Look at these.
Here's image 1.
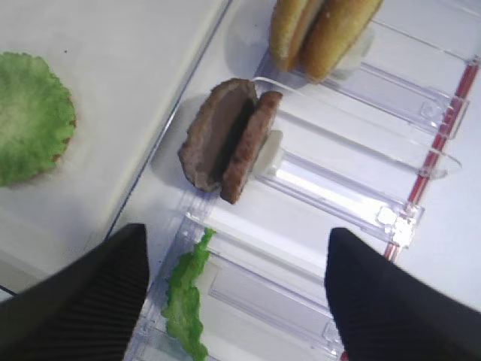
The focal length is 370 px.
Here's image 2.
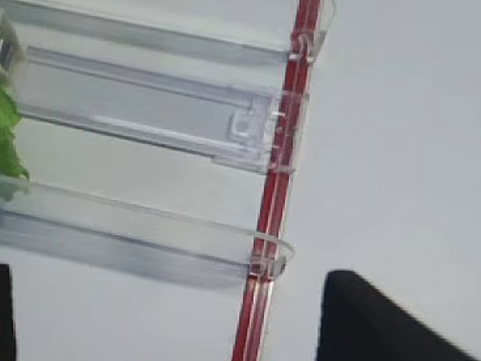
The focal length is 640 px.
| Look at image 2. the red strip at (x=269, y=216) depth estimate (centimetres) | 28.7 |
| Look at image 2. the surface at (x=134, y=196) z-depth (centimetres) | 28.3 |
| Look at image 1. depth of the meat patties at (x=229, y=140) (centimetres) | 26.9 |
